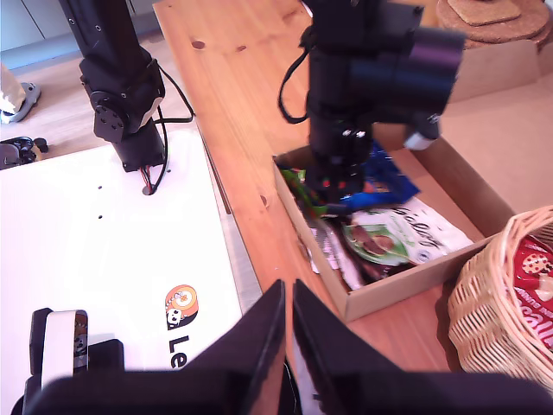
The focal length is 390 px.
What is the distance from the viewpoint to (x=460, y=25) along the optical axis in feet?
2.196

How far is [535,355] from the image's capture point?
0.876ft

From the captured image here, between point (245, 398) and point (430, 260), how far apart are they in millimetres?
368

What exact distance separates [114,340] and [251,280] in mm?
151

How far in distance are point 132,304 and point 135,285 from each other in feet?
0.075

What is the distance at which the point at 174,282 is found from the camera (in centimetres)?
44.5

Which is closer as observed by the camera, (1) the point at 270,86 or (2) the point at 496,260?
(2) the point at 496,260

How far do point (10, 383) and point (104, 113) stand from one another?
29.5 cm

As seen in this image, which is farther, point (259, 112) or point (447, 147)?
point (259, 112)

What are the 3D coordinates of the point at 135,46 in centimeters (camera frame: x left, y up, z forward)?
(15.3, 17.0, 41.0)

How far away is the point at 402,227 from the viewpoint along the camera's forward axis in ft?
1.369

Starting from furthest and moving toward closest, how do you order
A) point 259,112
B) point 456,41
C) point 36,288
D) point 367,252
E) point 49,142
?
1. point 49,142
2. point 259,112
3. point 36,288
4. point 367,252
5. point 456,41

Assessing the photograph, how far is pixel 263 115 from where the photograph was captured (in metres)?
0.606

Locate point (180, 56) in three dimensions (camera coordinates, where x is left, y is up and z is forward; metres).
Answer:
(0.185, 0.278, 0.712)

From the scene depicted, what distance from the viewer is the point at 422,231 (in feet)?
1.388

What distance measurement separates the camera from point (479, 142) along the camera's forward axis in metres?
0.462

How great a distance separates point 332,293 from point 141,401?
367mm

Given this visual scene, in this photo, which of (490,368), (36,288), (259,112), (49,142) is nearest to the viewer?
(490,368)

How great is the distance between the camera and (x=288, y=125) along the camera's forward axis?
0.588 m

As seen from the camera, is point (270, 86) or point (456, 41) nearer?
point (456, 41)

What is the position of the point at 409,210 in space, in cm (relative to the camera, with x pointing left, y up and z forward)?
(-14.3, -0.1, 43.8)

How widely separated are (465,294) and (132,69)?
1.287 ft

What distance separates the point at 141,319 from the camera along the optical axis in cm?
42.2
